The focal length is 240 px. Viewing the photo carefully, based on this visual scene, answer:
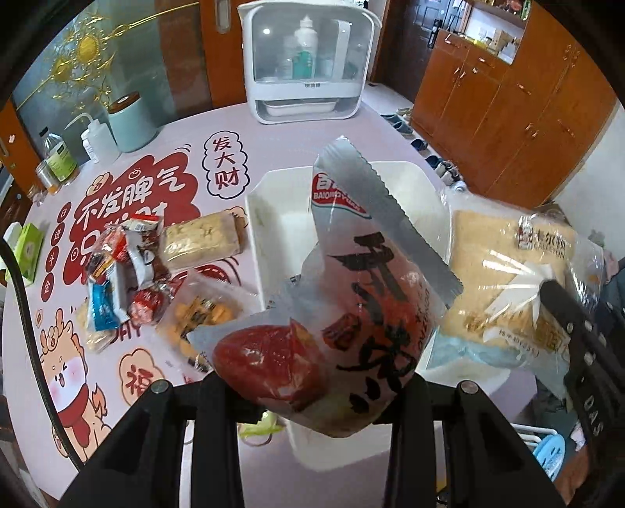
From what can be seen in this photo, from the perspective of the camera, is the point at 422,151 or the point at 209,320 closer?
the point at 209,320

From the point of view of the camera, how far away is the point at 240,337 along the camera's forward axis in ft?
0.234

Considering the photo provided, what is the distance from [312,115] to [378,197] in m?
0.503

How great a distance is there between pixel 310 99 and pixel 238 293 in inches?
16.41

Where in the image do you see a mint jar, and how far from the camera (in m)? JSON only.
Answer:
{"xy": [129, 121], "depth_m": 0.353}

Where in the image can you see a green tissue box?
(27, 245)

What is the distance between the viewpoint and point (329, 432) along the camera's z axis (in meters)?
0.064

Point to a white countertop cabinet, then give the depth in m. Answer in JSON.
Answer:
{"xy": [304, 62], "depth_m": 0.364}

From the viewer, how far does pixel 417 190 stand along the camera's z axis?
1.036 ft

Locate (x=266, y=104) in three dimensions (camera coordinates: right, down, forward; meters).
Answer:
(-0.093, -0.335, 0.417)

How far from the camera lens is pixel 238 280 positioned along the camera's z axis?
0.303 m

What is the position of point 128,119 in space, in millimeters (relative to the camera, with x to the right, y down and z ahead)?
(-412, -327, 349)

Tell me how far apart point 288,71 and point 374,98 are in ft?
7.728

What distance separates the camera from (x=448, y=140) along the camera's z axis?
150.8 cm

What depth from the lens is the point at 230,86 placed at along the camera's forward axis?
48.4cm

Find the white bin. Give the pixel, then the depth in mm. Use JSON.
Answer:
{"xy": [269, 195], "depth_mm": 302}

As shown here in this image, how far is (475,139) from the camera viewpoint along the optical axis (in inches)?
49.78

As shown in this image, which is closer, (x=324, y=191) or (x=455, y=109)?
(x=324, y=191)

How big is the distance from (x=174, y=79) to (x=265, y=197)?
51.3cm

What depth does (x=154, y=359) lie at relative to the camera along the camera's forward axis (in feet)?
0.796

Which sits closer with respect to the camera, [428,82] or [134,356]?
[134,356]

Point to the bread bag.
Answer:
(512,273)
